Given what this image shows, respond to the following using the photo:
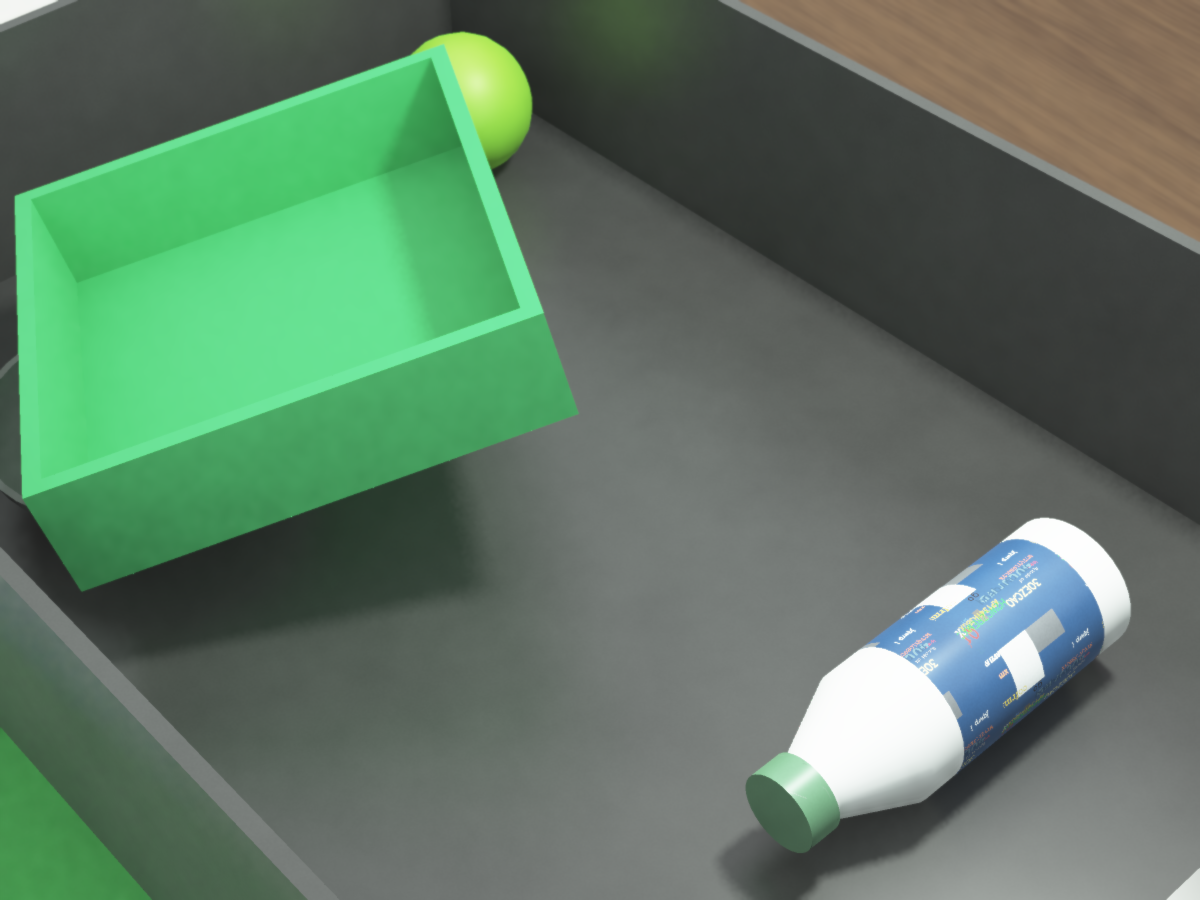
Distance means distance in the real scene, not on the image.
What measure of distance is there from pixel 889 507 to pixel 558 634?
145mm

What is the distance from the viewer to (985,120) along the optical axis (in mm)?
2052

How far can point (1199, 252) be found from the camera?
2.313 feet

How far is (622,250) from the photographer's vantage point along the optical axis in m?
0.904

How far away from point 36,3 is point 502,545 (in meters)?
2.305

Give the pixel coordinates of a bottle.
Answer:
(944, 682)

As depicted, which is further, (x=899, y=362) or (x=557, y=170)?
(x=557, y=170)

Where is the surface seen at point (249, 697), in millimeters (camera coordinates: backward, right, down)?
(-714, -126, 89)

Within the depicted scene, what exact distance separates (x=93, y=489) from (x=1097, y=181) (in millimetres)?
1473

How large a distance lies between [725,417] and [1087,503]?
0.492 ft

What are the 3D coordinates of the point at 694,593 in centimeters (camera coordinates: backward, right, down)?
(-74.7, 3.6, 5.4)

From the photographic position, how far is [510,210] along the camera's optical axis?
92.8 centimetres

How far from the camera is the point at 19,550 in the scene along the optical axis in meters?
0.770

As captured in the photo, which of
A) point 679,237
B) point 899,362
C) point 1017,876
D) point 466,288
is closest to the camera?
point 1017,876

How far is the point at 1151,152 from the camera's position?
6.161 feet

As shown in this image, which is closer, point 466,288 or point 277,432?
point 277,432

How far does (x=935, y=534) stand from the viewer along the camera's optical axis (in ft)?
2.519

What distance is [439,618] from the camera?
74.0cm
